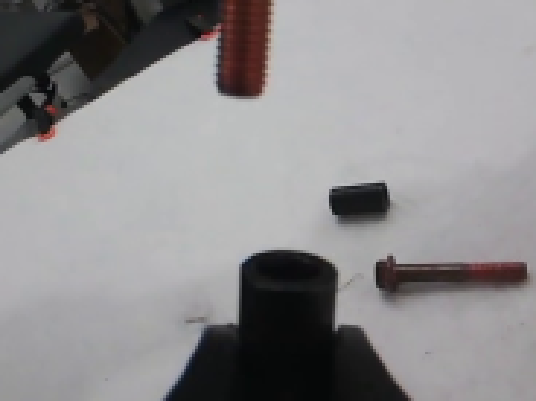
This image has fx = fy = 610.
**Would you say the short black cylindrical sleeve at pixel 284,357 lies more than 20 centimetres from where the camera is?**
No

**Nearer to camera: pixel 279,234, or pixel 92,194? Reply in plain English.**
It's pixel 279,234.

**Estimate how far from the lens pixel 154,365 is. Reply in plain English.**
Roughly 34.2 centimetres.

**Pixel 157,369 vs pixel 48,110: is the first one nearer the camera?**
Yes

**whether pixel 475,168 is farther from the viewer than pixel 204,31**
No

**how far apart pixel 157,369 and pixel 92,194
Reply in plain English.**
I'd say 19.8 centimetres.

